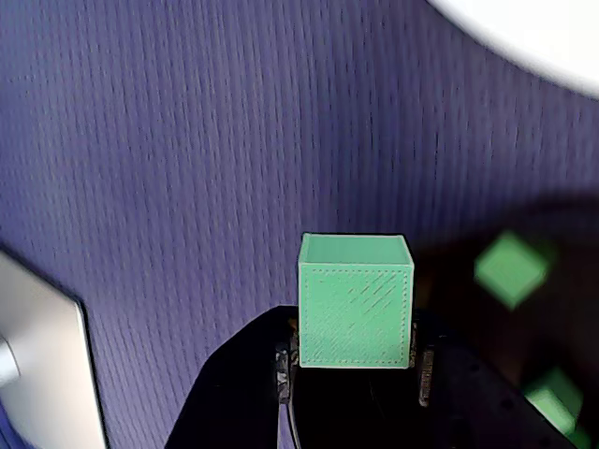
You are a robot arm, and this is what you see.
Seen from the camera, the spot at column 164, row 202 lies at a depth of 0.233m.
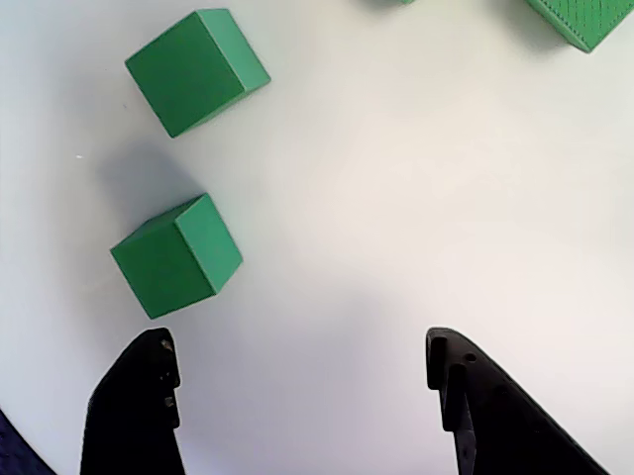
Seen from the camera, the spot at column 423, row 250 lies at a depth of 0.139m.
